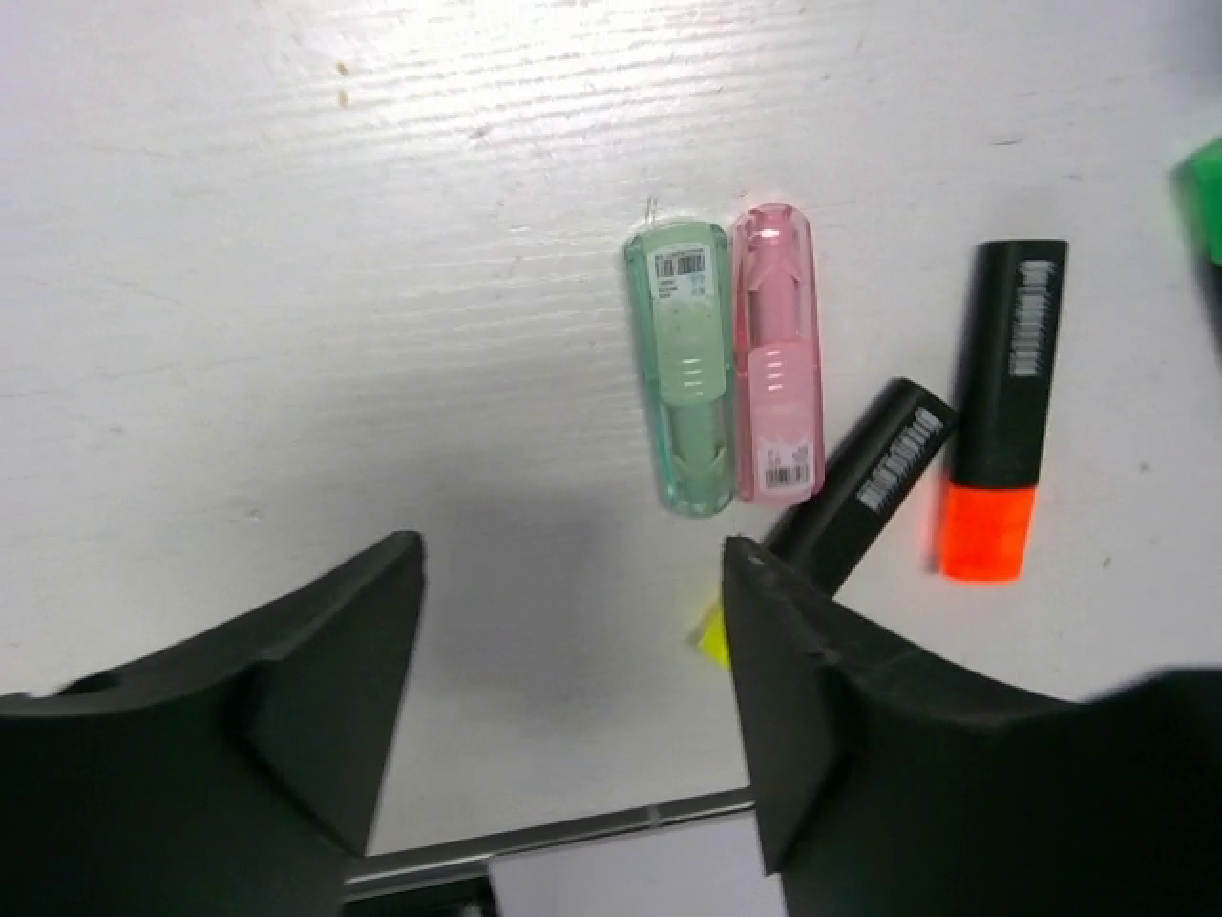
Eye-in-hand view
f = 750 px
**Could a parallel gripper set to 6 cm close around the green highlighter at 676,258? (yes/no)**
yes

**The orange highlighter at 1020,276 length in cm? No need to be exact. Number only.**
10

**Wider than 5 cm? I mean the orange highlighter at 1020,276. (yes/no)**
no

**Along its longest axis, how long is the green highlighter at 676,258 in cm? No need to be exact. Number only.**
9

